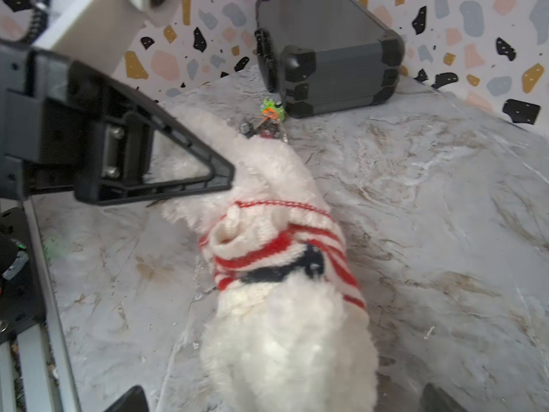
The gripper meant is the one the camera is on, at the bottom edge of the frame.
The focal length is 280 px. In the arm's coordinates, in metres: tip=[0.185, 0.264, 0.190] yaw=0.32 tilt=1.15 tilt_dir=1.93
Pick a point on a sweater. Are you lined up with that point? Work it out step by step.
Sweater: at (281, 250)
Spot straight below the gripper: (284, 407)
Error right in the image ≈ -0.001 m
Error up in the image ≈ 0.061 m
Image right, in the arm's axes = (cos(yaw), sin(yaw)) = (cos(0.32), sin(0.32)) = (0.949, 0.315)
Image up, in the arm's axes = (-sin(yaw), cos(yaw)) = (-0.315, 0.949)
Move = error right * image right + error up * image up = -0.001 * (0.949, 0.315) + 0.061 * (-0.315, 0.949) = (-0.020, 0.058) m
New position = tip + move = (0.185, 0.264) + (-0.020, 0.058) = (0.165, 0.322) m
Distance to move = sqrt((-0.020)^2 + 0.058^2) = 0.061 m
Lined up (within 0.02 m)? 0.061 >= 0.02, so no
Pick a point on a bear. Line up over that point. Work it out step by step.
Bear: at (288, 364)
Spot straight below the gripper: (284, 407)
Error right in the image ≈ 0.003 m
Error up in the image ≈ 0.012 m
Image right, in the arm's axes = (cos(yaw), sin(yaw)) = (cos(0.32), sin(0.32)) = (0.949, 0.315)
Image up, in the arm's axes = (-sin(yaw), cos(yaw)) = (-0.315, 0.949)
Move = error right * image right + error up * image up = 0.003 * (0.949, 0.315) + 0.012 * (-0.315, 0.949) = (-0.001, 0.012) m
New position = tip + move = (0.185, 0.264) + (-0.001, 0.012) = (0.184, 0.276) m
Distance to move = sqrt((-0.001)^2 + 0.012^2) = 0.012 m
Lined up before moving (within 0.02 m)? 0.012 < 0.02, so yes
